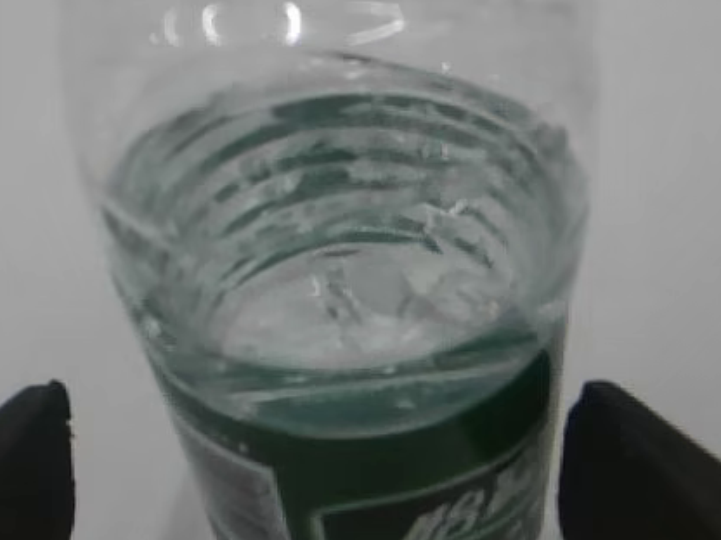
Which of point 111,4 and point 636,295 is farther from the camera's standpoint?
point 111,4

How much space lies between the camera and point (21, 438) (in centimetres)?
9.9

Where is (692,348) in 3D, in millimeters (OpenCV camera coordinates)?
(72, 17, 192)

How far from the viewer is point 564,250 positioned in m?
0.219

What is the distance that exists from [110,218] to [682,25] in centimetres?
20.3

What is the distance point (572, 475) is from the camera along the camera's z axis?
11.7cm

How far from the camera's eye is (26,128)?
278mm

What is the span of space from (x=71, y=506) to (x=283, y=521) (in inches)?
1.33

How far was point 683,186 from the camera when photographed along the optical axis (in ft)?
0.767

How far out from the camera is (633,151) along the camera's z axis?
0.246 meters

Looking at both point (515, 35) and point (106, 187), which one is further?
point (515, 35)

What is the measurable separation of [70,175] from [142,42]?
0.089 metres

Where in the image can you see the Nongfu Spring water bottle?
(359, 494)

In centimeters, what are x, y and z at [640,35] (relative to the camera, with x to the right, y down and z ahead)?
(9.5, -8.0, 29.4)

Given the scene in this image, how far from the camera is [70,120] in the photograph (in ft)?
0.918

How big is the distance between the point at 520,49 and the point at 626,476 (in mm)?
220

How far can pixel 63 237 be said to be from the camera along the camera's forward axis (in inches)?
9.24

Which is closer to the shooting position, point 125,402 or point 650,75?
point 125,402
